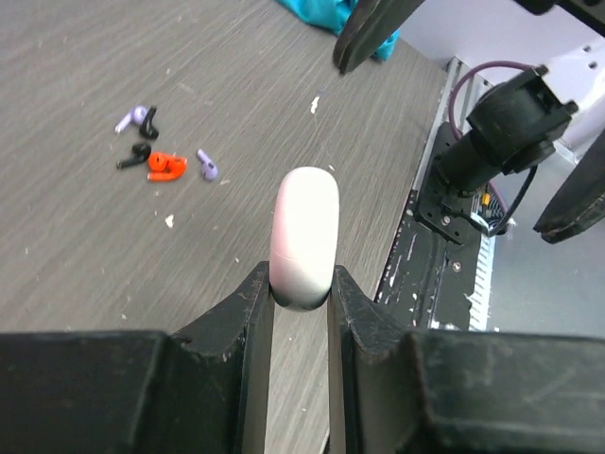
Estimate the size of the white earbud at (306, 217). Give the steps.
Actual size ~ 4.4 cm
Edges: (297, 309), (311, 167)
Apparent size = sqrt((311 - 297)**2 + (309 - 167)**2) = 143 px
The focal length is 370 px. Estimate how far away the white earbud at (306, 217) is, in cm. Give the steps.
Depth = focal length * actual size / apparent size = 370 * 4.4 / 143 = 11.4 cm
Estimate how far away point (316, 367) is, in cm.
29.5
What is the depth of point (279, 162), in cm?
37.8
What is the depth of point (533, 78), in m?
0.36
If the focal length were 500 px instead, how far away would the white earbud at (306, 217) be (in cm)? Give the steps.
Depth = focal length * actual size / apparent size = 500 * 4.4 / 143 = 15.4 cm
